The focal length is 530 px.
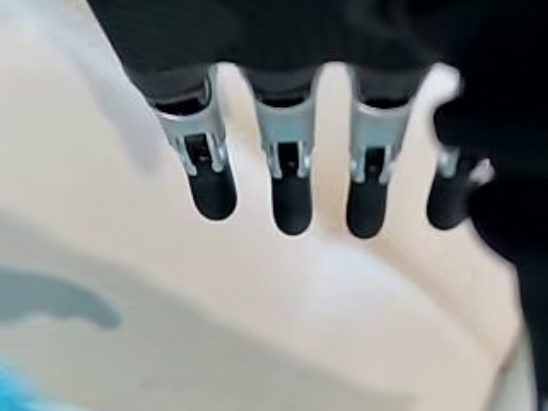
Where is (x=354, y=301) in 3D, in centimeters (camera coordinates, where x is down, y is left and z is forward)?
(6.9, -5.7, 38.3)

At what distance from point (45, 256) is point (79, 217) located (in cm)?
2.5

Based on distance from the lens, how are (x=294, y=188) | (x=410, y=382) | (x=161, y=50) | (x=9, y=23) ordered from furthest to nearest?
(x=410, y=382) → (x=9, y=23) → (x=294, y=188) → (x=161, y=50)

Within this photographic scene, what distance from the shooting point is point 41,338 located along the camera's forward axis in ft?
0.948

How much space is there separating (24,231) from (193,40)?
223 mm

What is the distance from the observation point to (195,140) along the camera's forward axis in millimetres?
158

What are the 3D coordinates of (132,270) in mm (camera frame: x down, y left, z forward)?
(37, 76, 310)

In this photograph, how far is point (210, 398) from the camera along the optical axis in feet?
1.088

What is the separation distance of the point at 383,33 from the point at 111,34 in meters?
0.045

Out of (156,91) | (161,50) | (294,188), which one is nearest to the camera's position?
(161,50)

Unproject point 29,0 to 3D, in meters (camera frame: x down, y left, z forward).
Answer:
(-0.090, 0.108, 0.294)

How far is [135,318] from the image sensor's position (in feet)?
1.021

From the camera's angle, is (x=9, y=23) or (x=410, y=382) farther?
(x=410, y=382)

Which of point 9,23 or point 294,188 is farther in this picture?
point 9,23

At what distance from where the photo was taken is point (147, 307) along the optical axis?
0.314 metres

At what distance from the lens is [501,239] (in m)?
0.062

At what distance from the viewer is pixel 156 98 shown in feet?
0.453

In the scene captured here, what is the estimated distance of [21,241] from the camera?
0.940 ft

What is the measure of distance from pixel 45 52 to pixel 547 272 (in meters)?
0.283

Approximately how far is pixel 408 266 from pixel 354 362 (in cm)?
8.7

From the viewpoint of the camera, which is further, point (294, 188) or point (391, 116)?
point (294, 188)

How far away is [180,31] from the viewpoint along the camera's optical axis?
0.094 metres

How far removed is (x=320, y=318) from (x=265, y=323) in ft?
0.140
